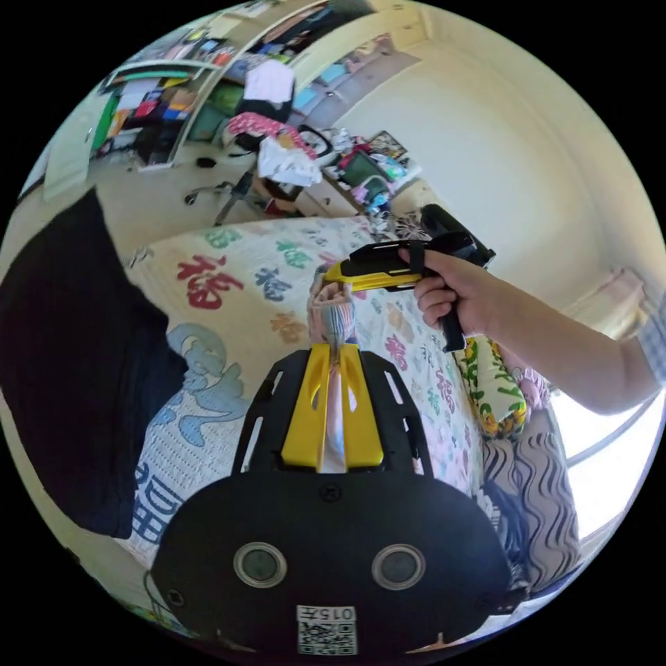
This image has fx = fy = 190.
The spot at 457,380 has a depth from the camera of 44.9 inches.
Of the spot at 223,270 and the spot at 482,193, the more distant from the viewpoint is the spot at 482,193.
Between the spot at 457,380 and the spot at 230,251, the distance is 54.8 inches.
